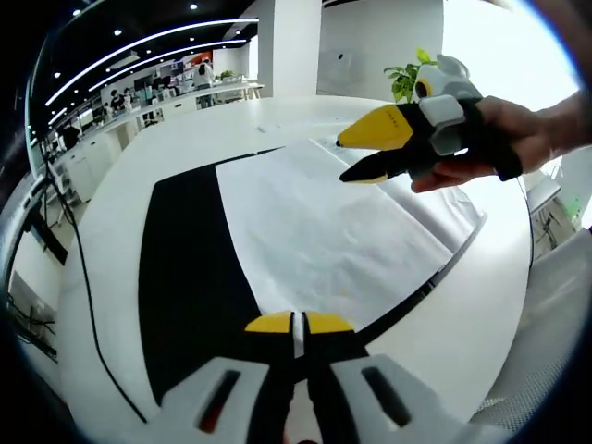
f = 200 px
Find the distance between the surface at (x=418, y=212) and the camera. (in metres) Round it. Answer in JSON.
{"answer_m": 0.20}

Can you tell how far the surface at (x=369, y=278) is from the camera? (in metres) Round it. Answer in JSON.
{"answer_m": 0.15}

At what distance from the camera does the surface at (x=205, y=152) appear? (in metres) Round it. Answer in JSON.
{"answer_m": 0.34}

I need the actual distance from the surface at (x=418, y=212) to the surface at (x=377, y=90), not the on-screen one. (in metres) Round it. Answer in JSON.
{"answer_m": 2.88}

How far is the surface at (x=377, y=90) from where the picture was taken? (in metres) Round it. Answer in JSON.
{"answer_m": 2.16}

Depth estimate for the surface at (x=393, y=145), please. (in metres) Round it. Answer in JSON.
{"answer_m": 0.10}

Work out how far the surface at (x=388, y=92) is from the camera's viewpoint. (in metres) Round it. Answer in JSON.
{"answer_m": 2.04}

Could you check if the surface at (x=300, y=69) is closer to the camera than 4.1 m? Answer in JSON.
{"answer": true}

